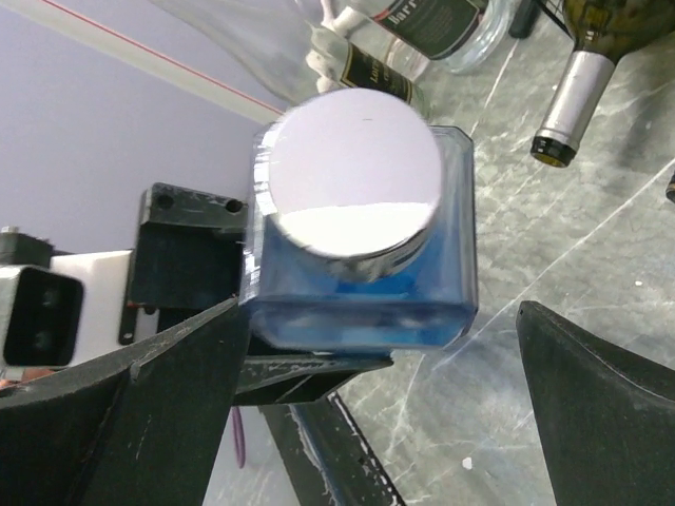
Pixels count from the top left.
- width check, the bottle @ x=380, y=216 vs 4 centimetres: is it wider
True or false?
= True
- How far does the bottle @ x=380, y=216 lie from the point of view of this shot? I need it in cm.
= 8.1
